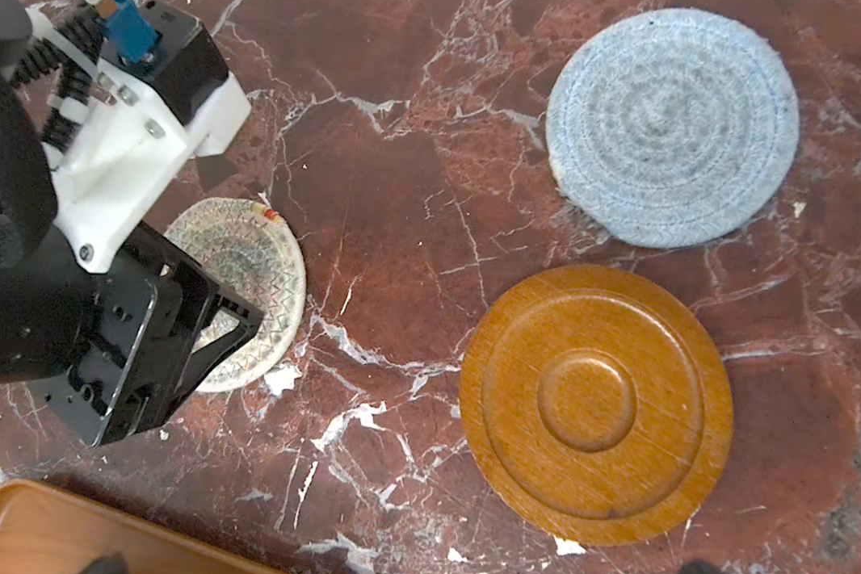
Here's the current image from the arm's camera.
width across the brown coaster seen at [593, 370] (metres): 0.11
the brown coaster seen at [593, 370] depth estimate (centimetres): 24
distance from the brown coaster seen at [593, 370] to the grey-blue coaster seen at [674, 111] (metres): 0.12
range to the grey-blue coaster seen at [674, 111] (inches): 10
